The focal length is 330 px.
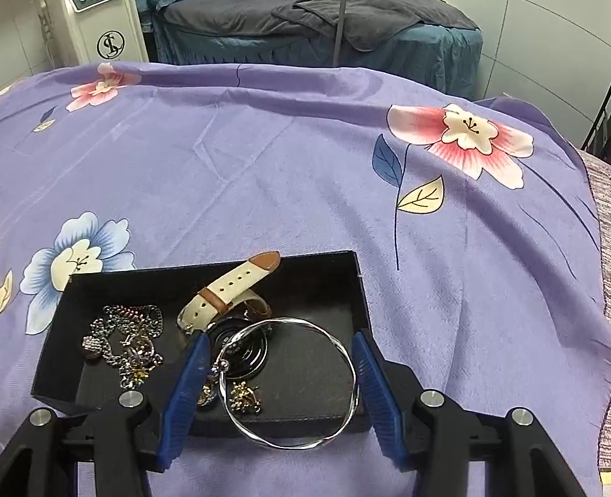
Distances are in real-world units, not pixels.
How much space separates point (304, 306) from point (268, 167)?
15.3 centimetres

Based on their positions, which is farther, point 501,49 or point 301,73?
point 501,49

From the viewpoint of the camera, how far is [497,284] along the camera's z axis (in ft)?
0.66

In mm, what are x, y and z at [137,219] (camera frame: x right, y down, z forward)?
(-154, -27, 269)

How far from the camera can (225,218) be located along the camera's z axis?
26.4 centimetres

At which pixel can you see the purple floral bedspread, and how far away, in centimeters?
(280, 164), 30.3 centimeters

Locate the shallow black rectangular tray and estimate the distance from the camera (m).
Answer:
(353,277), 0.185 m

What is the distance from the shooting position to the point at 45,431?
5.2 centimetres

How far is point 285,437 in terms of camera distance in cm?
14.4

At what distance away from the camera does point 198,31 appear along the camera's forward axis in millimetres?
1090

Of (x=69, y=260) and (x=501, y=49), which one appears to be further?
(x=501, y=49)

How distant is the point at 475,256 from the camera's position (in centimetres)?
21.5

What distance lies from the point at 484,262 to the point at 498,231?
0.04 metres

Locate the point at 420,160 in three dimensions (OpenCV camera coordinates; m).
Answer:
(0.103, -0.077, 0.268)

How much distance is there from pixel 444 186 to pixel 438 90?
671mm

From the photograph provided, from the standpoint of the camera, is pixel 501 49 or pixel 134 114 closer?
pixel 134 114

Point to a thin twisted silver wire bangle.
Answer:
[294,383]

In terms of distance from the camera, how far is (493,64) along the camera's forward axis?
953 millimetres

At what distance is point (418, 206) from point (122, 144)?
0.35m

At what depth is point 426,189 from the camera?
263 millimetres
